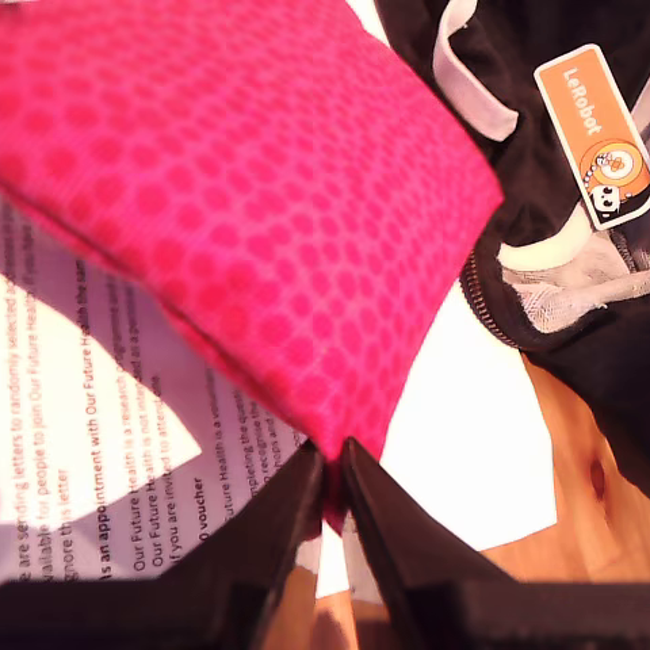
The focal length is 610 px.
Length of the orange LeRobot tag?
(A) 9.9 cm (B) 5.4 cm
Answer: A
The orange LeRobot tag or the zip bag: which one is farther away from the camera?
(A) the orange LeRobot tag (B) the zip bag
Answer: A
